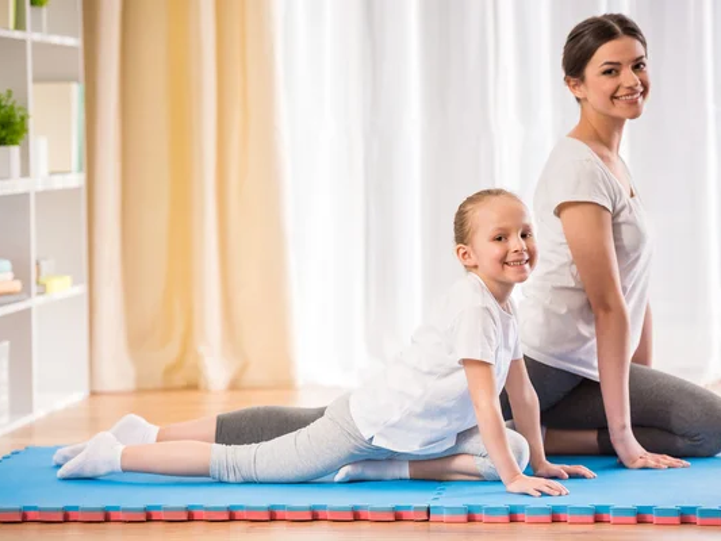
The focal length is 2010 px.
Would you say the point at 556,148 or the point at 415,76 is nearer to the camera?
the point at 556,148

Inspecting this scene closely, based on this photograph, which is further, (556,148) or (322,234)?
(322,234)

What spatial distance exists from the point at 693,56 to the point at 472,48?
2.30 ft

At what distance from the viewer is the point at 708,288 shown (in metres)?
6.42

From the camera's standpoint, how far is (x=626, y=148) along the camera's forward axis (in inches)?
253

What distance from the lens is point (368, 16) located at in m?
6.50

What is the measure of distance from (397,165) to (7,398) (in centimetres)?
161

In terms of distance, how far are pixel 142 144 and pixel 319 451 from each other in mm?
2717

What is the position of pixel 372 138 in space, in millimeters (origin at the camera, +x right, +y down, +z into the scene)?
(40, -430, 6550)

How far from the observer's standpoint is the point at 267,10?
643 centimetres

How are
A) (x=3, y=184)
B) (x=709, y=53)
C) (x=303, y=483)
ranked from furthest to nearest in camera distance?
(x=709, y=53)
(x=3, y=184)
(x=303, y=483)

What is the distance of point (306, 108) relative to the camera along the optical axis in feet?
21.7

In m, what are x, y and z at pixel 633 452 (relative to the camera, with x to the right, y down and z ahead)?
(0.58, 0.39, 4.27)

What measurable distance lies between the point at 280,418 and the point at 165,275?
236 centimetres

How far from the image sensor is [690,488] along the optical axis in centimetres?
395

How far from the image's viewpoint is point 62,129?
244 inches

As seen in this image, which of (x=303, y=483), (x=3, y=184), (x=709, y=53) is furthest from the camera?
(x=709, y=53)

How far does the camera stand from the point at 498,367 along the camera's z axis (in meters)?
3.97

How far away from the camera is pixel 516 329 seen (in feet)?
13.3

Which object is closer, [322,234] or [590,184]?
[590,184]

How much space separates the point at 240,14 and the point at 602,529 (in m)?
3.23

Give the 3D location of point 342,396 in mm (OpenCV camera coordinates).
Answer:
(-37, 263, 4180)

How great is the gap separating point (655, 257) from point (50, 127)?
6.45 feet
